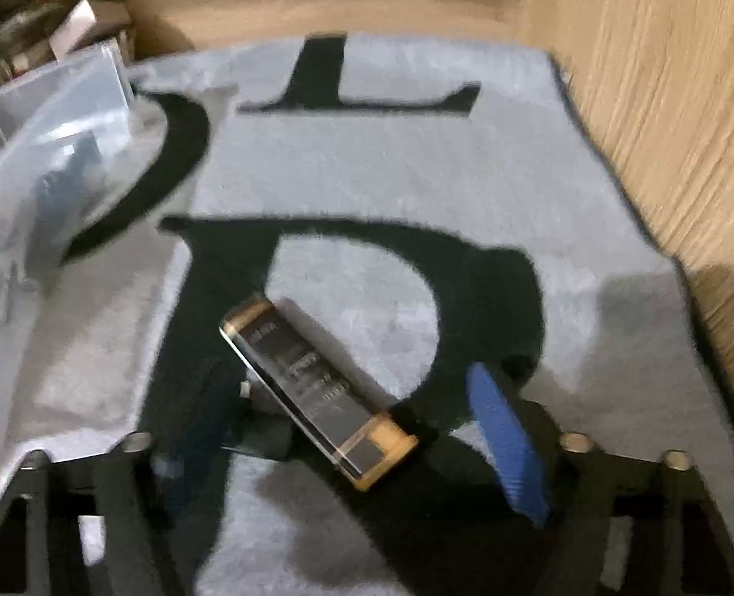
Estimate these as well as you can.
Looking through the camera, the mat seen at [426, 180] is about eight inches away.
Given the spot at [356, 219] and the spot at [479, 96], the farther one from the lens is the spot at [479, 96].
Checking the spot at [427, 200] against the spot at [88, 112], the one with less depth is the spot at [427, 200].
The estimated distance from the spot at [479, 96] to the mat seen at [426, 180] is four inches.
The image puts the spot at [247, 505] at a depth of four inches.
